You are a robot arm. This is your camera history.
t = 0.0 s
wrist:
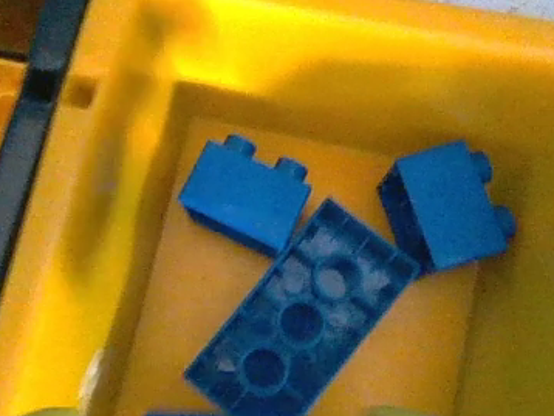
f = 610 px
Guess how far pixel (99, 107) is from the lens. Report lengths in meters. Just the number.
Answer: 0.121
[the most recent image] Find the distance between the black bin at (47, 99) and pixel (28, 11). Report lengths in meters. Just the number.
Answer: 0.040
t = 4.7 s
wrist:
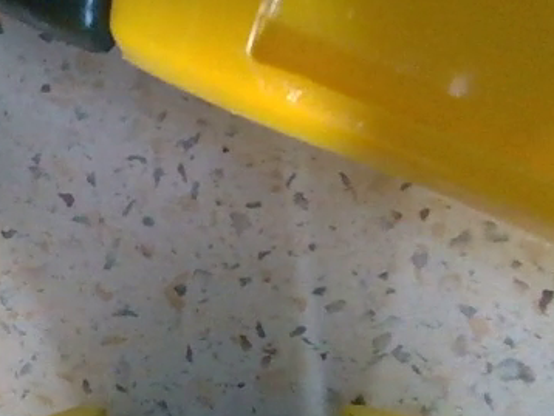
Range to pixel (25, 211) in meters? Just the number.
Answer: 0.094
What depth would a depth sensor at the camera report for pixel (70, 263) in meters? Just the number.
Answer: 0.094
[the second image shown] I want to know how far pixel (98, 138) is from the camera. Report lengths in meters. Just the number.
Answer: 0.095
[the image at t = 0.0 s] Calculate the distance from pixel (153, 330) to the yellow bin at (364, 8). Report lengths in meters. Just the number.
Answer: 0.113
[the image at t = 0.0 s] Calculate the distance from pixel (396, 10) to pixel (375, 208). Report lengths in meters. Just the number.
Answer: 0.079
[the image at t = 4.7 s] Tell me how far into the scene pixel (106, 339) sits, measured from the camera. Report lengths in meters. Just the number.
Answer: 0.094
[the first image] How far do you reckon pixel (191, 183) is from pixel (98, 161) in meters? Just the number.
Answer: 0.040
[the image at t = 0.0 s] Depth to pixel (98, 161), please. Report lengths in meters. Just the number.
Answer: 0.126
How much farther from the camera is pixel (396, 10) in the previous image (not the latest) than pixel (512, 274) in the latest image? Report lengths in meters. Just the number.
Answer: 0.028
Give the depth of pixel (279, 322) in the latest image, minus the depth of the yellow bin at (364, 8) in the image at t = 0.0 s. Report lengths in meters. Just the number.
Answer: -0.030
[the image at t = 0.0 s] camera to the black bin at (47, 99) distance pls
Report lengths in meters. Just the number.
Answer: 0.123
